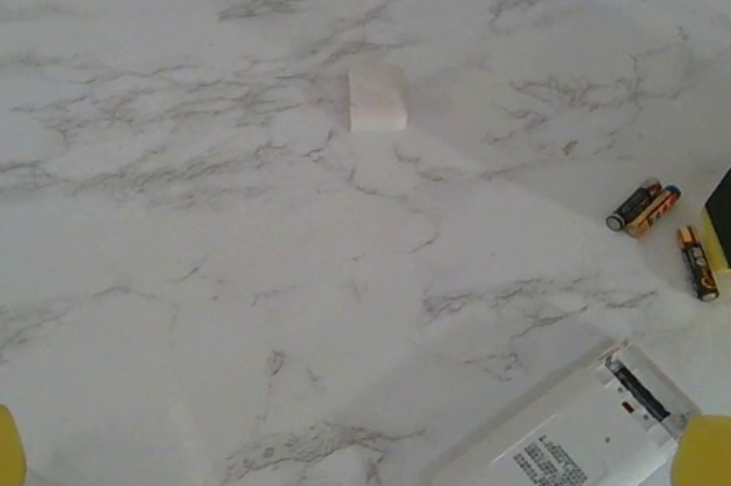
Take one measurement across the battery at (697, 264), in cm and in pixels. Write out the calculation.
Physical span ≈ 4.4 cm
Endpoints: (685, 226), (709, 300)
Apparent span = √((709 - 685)² + (300 - 226)²) = 78 px
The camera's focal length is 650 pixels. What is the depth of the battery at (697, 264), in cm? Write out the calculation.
Distance from the camera = focal length × physical span / apparent span = 650 × 4.4 / 78 = 36.7 cm
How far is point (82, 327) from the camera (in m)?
0.335
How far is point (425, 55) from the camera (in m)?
0.452
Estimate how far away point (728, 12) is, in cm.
48.2
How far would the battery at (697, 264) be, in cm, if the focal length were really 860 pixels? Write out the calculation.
Distance from the camera = focal length × physical span / apparent span = 860 × 4.4 / 78 = 48.5 cm
